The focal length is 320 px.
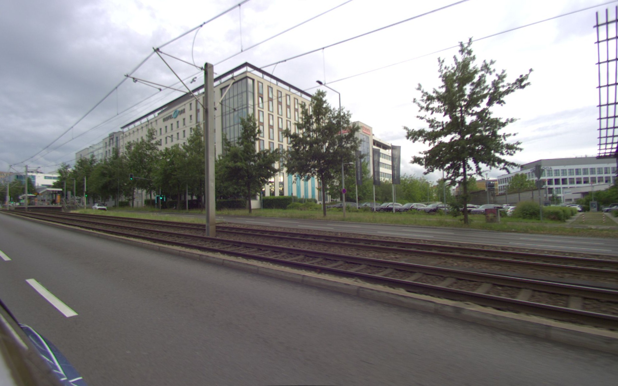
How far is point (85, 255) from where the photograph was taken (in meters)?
8.64

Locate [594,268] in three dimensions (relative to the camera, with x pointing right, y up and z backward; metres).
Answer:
(5.78, -1.49, -6.41)

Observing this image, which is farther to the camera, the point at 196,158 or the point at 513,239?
the point at 196,158

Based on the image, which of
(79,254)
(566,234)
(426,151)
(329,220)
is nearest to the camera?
(79,254)

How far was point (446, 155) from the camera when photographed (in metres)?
20.3

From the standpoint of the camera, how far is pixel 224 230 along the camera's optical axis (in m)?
17.1

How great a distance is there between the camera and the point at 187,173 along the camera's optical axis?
45.1 meters

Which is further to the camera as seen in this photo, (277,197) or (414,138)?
(277,197)

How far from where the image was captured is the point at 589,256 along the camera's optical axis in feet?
27.7

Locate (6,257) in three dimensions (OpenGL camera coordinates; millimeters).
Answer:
(-7860, -1691, -8474)

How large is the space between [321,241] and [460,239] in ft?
19.3

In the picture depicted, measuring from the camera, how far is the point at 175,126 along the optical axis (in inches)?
2940

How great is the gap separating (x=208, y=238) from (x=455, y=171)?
1800cm

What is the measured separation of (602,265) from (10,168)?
69.4m

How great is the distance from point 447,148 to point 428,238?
1149 cm

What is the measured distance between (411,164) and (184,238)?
15.5 meters

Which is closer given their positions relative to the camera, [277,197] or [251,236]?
[251,236]

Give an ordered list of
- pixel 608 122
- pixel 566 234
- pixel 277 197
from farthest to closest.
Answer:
pixel 277 197
pixel 608 122
pixel 566 234

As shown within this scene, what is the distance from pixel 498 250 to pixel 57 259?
1160cm

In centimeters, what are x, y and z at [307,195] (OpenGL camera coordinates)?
(80, -75, -7154)

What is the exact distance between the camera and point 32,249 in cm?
995

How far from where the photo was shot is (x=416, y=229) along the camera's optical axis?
794 inches

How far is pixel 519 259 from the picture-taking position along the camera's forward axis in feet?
27.3
